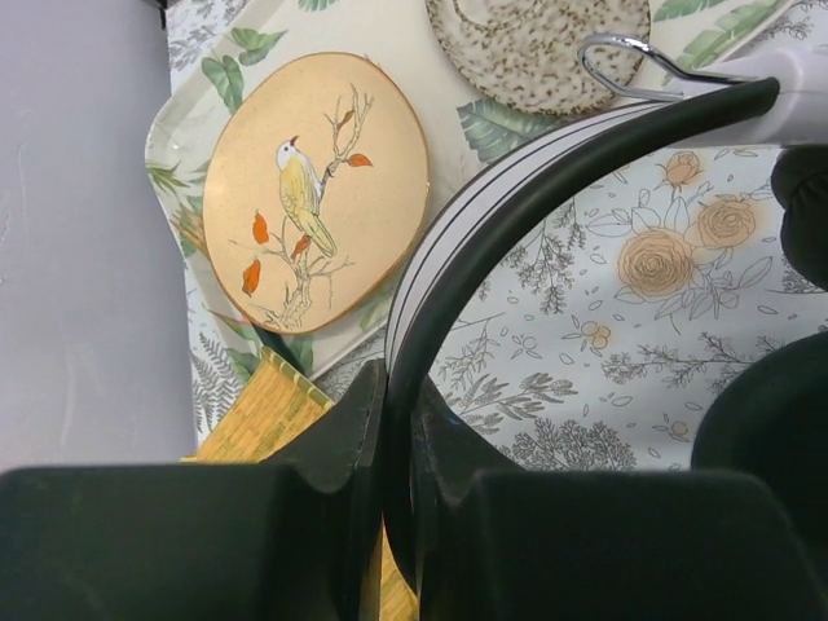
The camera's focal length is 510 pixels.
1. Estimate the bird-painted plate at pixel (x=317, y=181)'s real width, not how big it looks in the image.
The bird-painted plate at pixel (x=317, y=181) is approximately 198 mm in width.
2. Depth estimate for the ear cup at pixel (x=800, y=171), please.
The image puts the ear cup at pixel (x=800, y=171) at a depth of 144 mm.
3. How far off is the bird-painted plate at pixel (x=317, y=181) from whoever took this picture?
The camera sees the bird-painted plate at pixel (x=317, y=181) at a depth of 381 mm.
